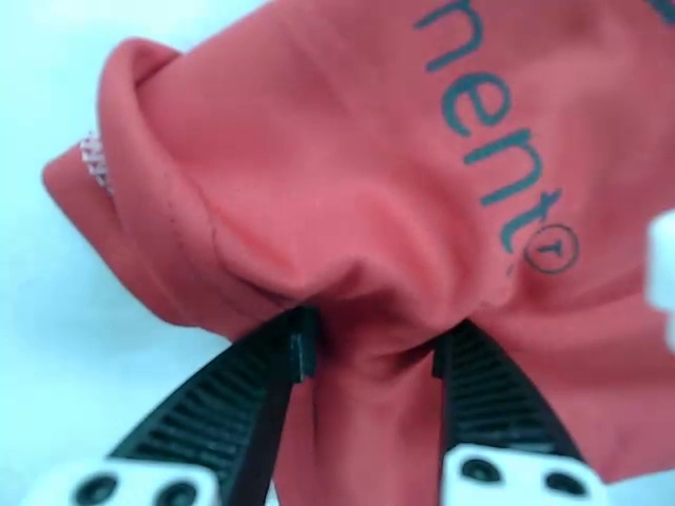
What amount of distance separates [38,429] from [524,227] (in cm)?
13.7

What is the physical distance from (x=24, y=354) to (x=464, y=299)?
11.0 centimetres

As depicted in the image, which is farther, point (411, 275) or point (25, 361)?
point (25, 361)

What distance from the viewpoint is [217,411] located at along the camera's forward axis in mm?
85

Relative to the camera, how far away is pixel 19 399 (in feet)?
0.416

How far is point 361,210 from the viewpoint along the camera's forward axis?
0.313 feet

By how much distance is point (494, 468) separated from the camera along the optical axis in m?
0.073

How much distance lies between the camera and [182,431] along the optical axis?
81 mm

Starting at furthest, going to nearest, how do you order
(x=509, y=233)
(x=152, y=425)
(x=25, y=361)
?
(x=25, y=361) → (x=509, y=233) → (x=152, y=425)

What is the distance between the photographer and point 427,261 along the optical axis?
0.097m

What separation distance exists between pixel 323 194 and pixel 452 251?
3.0 cm

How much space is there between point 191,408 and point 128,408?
0.057 meters

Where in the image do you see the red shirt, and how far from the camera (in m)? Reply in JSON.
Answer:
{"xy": [349, 180], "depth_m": 0.096}

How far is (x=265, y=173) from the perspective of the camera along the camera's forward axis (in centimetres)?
9.5

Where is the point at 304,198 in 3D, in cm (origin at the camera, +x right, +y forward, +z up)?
(-0.7, 9.6, 1.1)

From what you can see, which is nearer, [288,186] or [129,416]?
[288,186]

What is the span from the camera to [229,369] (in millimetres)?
93

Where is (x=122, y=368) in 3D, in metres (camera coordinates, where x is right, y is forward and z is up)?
(-0.056, 0.125, -0.030)
